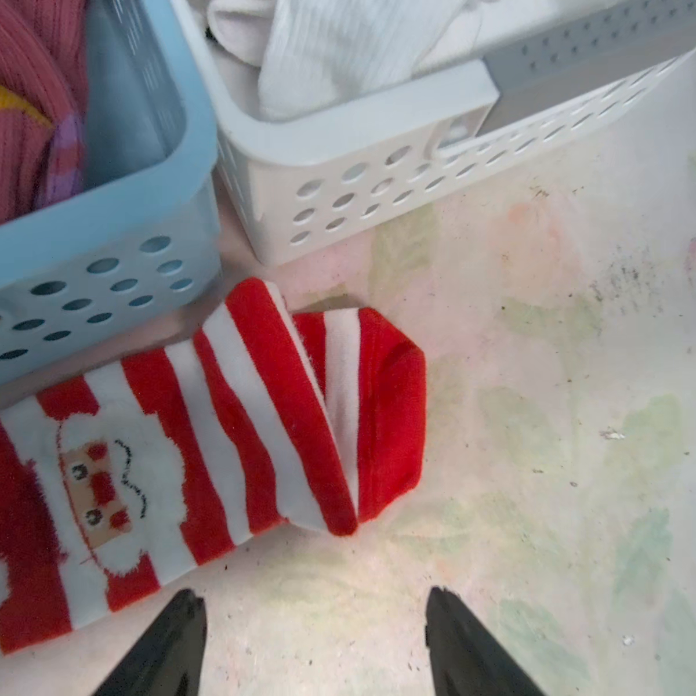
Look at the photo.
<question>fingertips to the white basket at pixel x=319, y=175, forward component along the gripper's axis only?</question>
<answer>4.6 centimetres</answer>
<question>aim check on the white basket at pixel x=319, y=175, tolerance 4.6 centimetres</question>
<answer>no</answer>
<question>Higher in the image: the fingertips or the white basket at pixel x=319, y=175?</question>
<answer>the white basket at pixel x=319, y=175</answer>
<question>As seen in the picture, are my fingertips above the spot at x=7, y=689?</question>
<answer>yes</answer>
